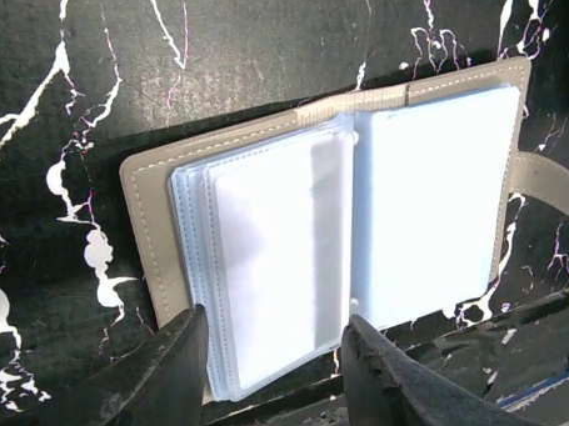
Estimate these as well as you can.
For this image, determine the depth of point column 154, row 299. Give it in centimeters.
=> 17.3 cm
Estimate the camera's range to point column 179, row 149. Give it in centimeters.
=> 16.1 cm
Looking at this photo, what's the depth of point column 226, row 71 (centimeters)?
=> 16.3 cm
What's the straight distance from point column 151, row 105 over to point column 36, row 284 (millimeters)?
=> 64 mm
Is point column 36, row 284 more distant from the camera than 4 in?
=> Yep
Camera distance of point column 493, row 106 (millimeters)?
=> 205 mm
